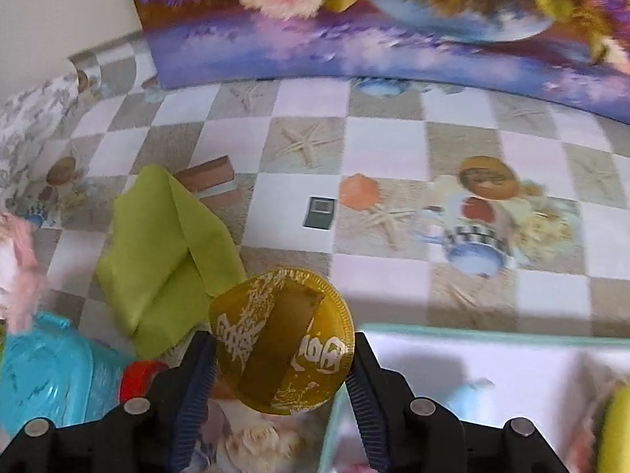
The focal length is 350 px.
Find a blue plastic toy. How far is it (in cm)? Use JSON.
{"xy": [54, 382], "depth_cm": 14.6}
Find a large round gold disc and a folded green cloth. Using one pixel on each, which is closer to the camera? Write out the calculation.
Large round gold disc: pixel (282, 340), depth ≈ 10.7 cm
Folded green cloth: pixel (170, 263), depth ≈ 24.7 cm
Depths: 10.7 < 24.7
Closer to the camera: large round gold disc
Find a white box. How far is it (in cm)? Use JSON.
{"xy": [496, 337], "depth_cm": 16.2}
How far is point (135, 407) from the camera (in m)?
0.071
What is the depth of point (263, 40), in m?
0.284
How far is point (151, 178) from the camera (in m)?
0.291
